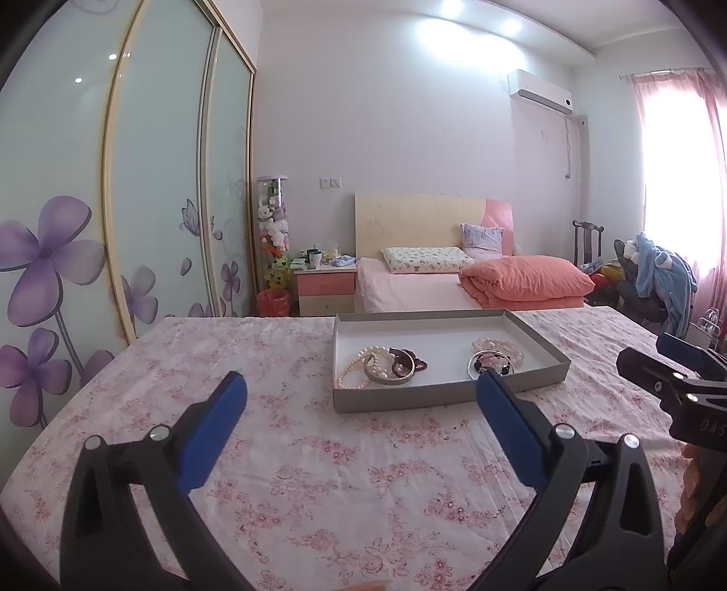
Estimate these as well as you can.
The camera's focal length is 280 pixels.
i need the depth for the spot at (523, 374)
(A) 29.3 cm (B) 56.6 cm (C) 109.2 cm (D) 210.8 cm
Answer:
(A)
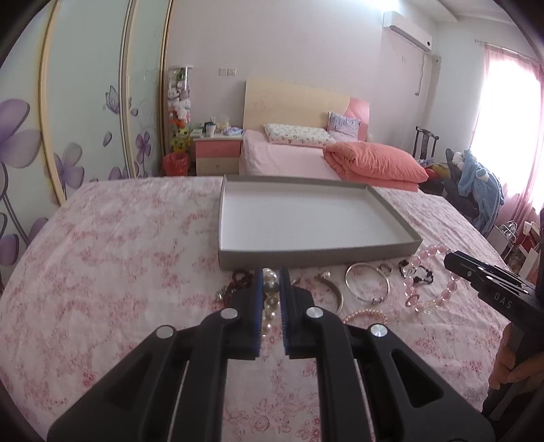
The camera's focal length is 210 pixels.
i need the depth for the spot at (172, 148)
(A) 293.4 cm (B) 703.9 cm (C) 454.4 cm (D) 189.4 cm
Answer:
(D)
